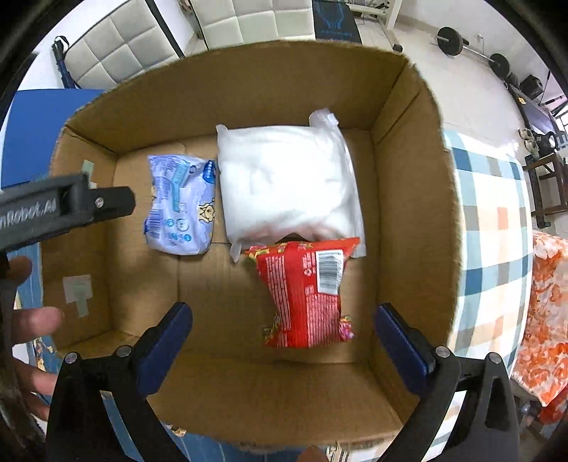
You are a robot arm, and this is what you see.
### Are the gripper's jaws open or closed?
The gripper's jaws are open.

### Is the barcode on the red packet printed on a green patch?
No, on a white patch.

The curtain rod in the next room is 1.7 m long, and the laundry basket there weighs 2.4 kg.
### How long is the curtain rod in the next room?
The curtain rod is 1.7 m long.

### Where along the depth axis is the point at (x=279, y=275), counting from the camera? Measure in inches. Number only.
5.6

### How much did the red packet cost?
I can't tell its price from the photo.

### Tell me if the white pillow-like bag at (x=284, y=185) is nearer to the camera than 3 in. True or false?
False.

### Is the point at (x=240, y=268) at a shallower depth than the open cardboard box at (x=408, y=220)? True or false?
False.

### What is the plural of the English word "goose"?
Geese.

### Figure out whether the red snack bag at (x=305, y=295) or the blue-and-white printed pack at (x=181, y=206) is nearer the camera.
red snack bag

